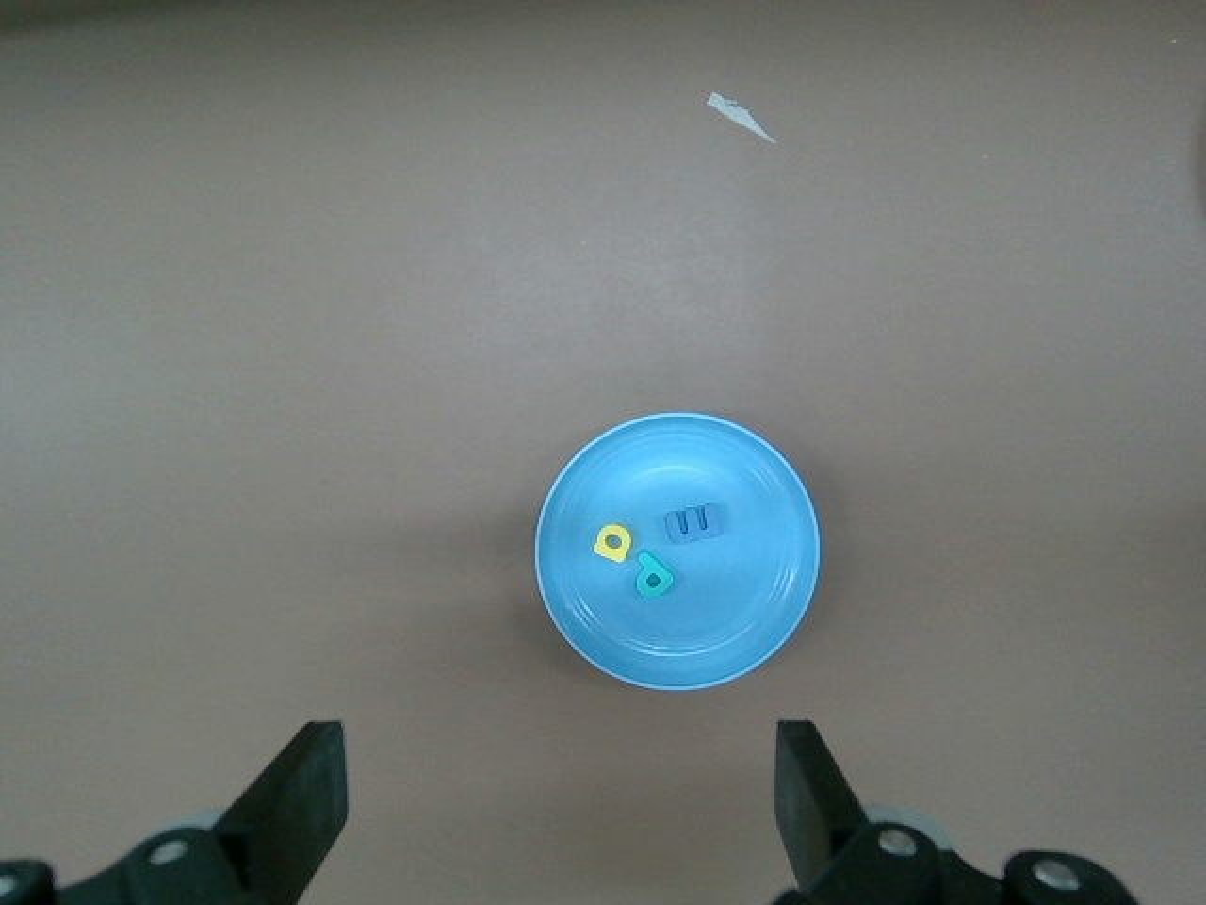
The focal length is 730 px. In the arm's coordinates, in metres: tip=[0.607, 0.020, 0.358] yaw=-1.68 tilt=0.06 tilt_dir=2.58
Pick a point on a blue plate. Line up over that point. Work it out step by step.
Blue plate: pixel (745, 611)
Spot straight below the gripper: (607, 478)
Gap right in the image ≈ 0.097 m
Gap up in the image ≈ -0.099 m
Image right, in the arm's axes = (cos(yaw), sin(yaw)) = (cos(-1.68), sin(-1.68)) = (-0.109, -0.994)
Image up, in the arm's axes = (-sin(yaw), cos(yaw)) = (0.994, -0.109)
Move = gap right · image right + gap up · image up = 0.097 · (-0.109, -0.994) + (-0.099) · (0.994, -0.109) = (-0.109, -0.086) m
New position = tip + move = (0.607, 0.020) + (-0.109, -0.086) = (0.498, -0.066) m
Distance to move = √((-0.109)² + (-0.086)²) = 0.139 m
Lined up before moving (within 0.02 m)? 0.139 ≥ 0.02, so no
